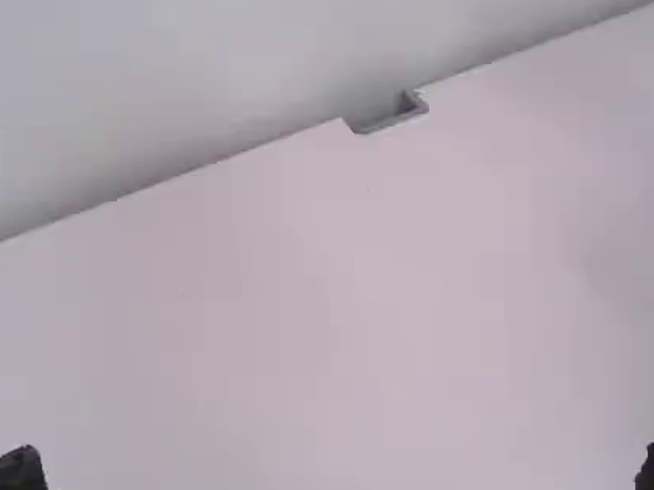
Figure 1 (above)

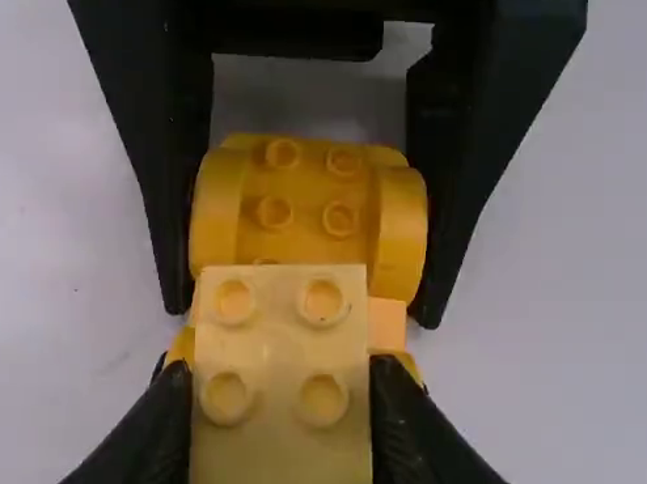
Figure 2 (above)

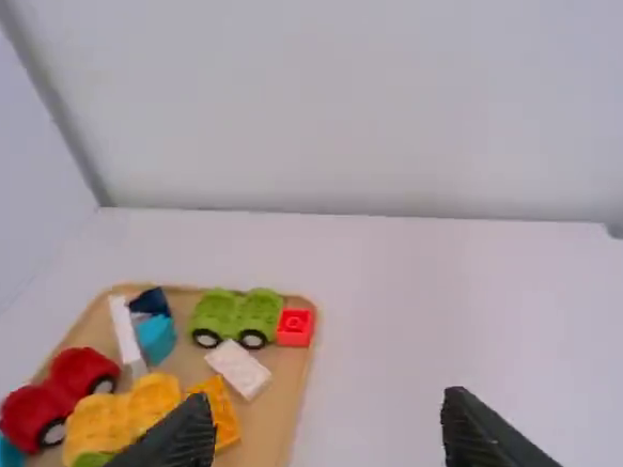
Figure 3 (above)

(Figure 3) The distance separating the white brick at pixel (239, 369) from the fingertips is 31.2 centimetres.
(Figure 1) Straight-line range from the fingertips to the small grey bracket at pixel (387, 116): 44.6 centimetres.
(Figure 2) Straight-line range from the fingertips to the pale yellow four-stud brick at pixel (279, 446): 1.2 centimetres.
